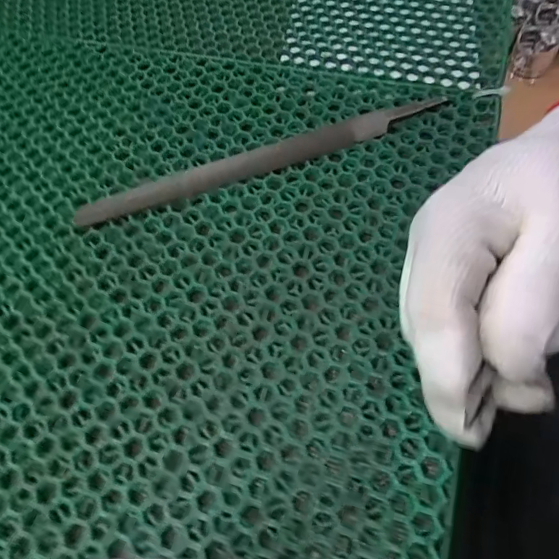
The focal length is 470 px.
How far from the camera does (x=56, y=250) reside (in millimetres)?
276

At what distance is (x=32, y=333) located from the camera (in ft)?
0.832

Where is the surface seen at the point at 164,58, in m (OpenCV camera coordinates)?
(-0.085, -0.163, 0.344)

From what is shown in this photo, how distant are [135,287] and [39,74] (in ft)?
0.671

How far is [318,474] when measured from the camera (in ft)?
0.711

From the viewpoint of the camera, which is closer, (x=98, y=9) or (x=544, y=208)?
(x=544, y=208)

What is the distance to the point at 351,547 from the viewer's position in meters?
0.201

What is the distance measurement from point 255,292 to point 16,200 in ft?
0.553

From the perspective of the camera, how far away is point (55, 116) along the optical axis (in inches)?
12.83

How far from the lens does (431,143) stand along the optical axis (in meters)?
0.292

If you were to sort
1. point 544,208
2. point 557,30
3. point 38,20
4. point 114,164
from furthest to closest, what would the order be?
point 557,30 → point 38,20 → point 114,164 → point 544,208

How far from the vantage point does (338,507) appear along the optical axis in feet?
0.681

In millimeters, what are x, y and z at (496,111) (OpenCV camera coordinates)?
(139, -108, 300)

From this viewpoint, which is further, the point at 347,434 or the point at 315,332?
the point at 315,332

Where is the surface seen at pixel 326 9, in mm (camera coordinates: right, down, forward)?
(37, -212, 365)

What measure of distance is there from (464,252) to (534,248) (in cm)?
2.2

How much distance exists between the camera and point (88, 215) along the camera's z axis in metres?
0.285

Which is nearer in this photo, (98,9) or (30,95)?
(30,95)

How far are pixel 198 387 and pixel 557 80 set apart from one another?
1.222 meters

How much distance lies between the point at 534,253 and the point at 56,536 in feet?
0.749

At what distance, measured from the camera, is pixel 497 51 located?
12.90 inches

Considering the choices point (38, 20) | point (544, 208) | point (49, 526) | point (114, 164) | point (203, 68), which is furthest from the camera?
point (38, 20)

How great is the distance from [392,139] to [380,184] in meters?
0.035
